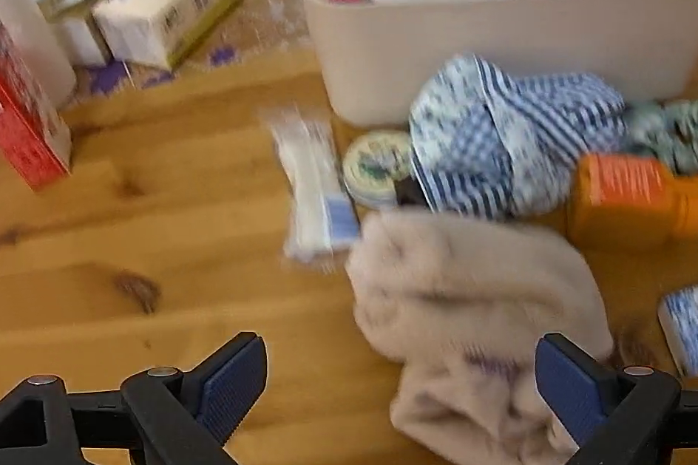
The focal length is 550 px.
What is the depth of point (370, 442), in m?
0.27
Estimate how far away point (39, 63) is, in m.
0.39
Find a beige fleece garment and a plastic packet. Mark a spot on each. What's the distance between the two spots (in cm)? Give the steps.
Beige fleece garment: pixel (459, 299), depth ≈ 24.0 cm
Plastic packet: pixel (323, 222), depth ≈ 32.6 cm
Difference in the image plane ≈ 7.9 cm
Depth difference = 32.6 - 24.0 = 8.6 cm
Distance = √(difference in the image plane² + depth difference²) = √(7.9² + 8.6²) = 11.7 cm
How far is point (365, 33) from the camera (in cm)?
29.8
